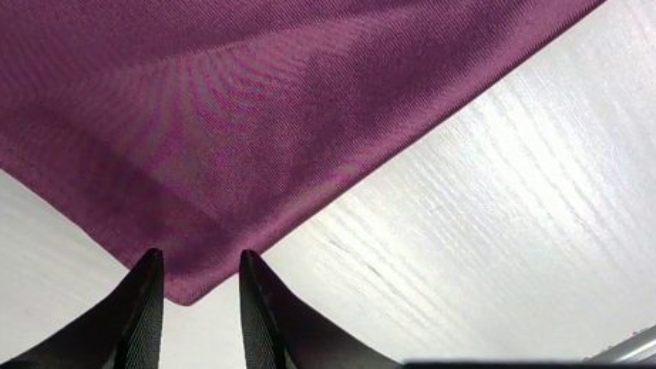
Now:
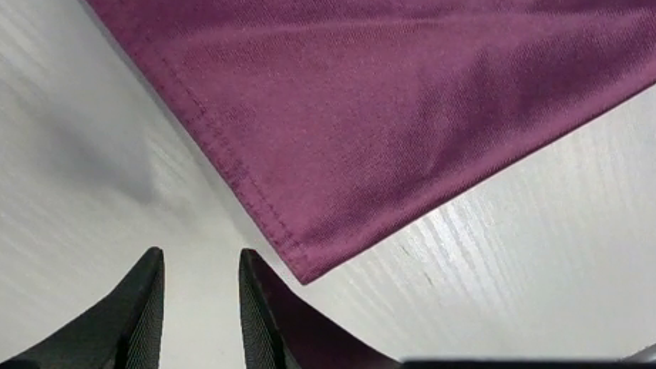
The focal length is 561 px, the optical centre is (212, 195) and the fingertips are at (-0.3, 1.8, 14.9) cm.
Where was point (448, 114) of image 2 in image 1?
[291, 130]
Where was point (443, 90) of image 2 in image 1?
[280, 107]
